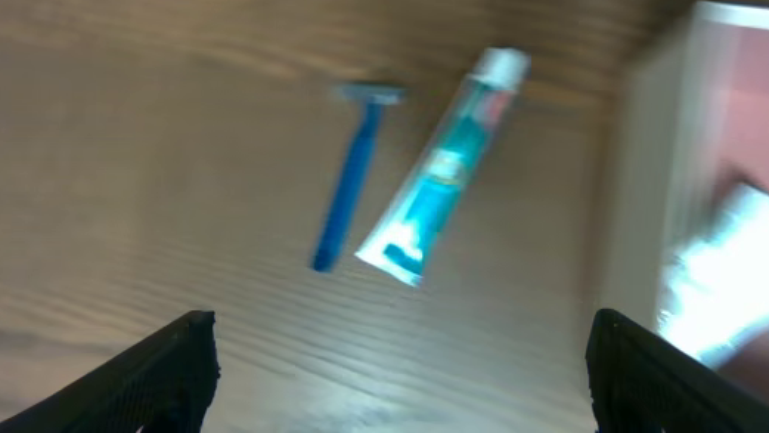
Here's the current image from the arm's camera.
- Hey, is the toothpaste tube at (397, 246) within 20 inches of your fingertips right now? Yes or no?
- Yes.
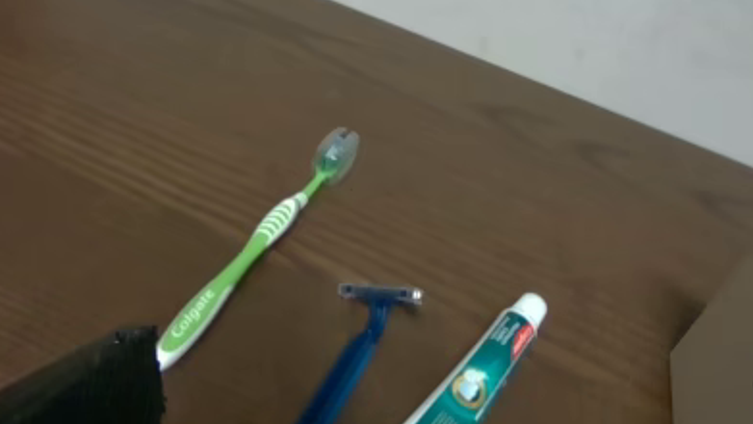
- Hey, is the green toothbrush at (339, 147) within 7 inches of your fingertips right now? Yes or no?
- No.
